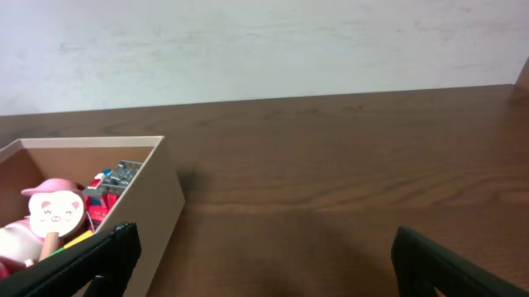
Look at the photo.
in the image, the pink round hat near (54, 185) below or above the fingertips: above
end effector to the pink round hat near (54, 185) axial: 180 millimeters
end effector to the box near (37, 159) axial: 211 millimeters
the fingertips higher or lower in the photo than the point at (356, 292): higher
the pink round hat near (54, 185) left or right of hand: left
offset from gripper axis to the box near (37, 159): left by 272 millimeters and down by 75 millimeters
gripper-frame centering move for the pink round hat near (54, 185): left by 235 millimeters and down by 92 millimeters
